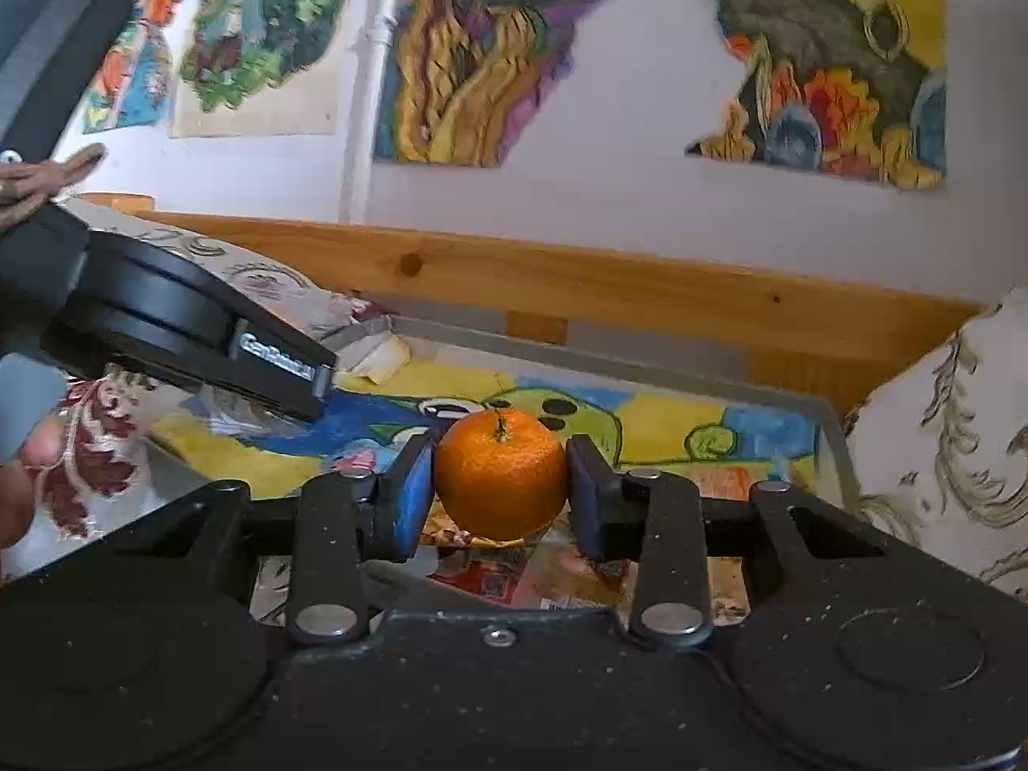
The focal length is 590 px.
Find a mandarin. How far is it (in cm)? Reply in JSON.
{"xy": [500, 474], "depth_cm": 11.5}
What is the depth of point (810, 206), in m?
0.44
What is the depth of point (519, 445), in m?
0.12
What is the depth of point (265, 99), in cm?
59.2
